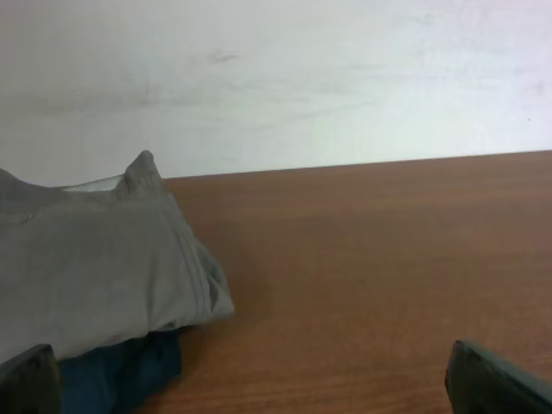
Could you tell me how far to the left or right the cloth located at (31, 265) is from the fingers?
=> Left by 15.8 cm
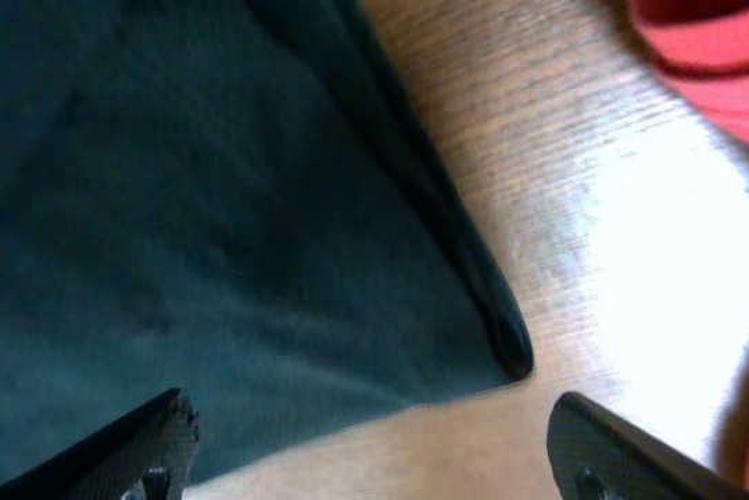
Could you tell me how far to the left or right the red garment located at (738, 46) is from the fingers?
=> Right by 4.8 cm
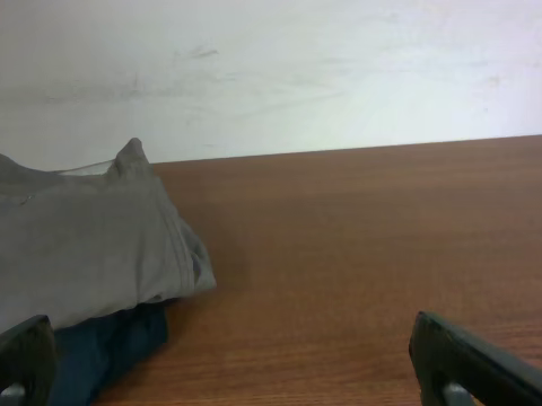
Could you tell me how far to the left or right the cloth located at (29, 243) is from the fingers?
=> Left by 15.8 cm
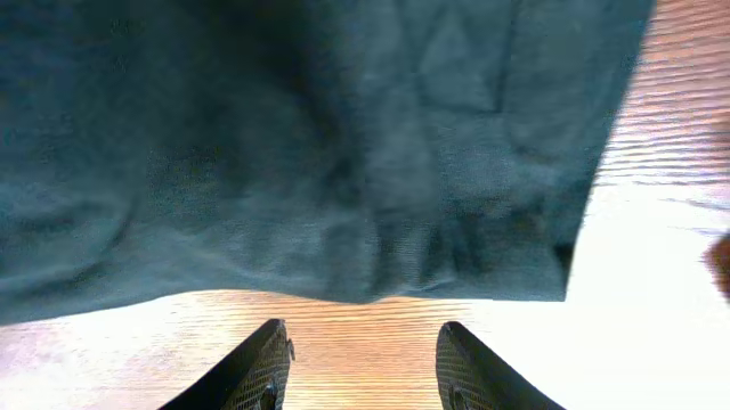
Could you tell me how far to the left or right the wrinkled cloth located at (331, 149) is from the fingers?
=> Left by 1.2 cm
